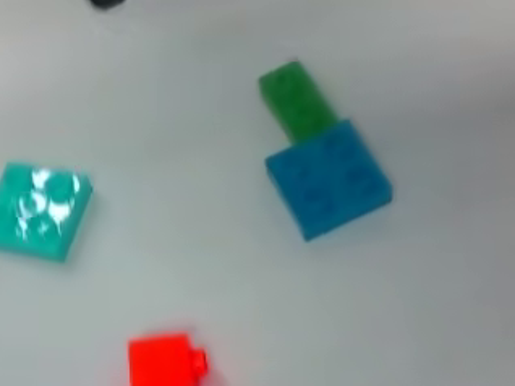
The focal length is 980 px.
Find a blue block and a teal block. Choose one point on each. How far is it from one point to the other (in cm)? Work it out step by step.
Blue block: pixel (327, 175), depth ≈ 31.8 cm
Teal block: pixel (39, 203), depth ≈ 33.8 cm
Offset across the image ≈ 9.6 cm
Depth offset = 33.8 − 31.8 = 2.0 cm
Straight-line distance = √(offset across the image² + depth offset²) = √(9.6² + 2.0²) = 9.8 cm
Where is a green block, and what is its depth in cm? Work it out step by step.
Position in the image: (292, 94)
Edge pixels: (276, 115), (316, 88)
Span in the image = √((316 − 276)² + (115 − 88)²) = 48 px
True span ≈ 1.7 cm
Depth = focal length × true span / span in the image = 980 × 1.7 / 48 = 34.7 cm
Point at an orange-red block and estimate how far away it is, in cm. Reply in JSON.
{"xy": [165, 365], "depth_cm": 29.8}
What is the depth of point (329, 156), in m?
0.321
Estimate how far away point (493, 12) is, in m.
0.344
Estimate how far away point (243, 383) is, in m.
0.305
